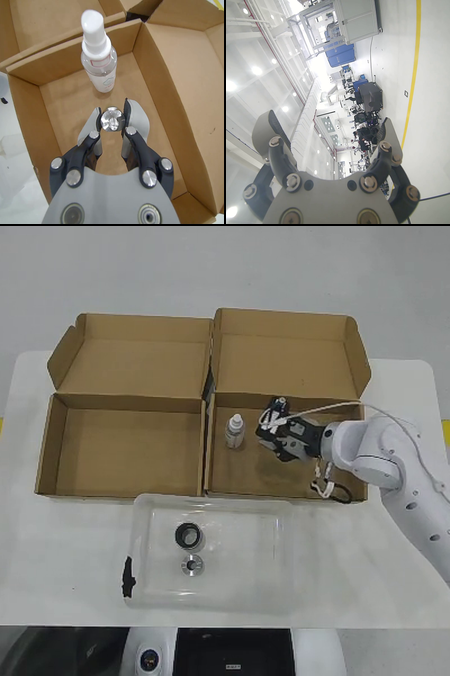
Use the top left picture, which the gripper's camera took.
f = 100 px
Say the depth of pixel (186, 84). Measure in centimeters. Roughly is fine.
14 cm
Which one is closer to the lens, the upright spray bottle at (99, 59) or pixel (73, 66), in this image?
the upright spray bottle at (99, 59)
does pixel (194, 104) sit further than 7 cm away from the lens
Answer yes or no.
yes
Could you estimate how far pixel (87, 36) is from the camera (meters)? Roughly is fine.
0.07 m
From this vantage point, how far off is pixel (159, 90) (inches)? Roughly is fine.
7 in
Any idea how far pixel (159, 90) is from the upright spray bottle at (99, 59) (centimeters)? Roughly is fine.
12 cm
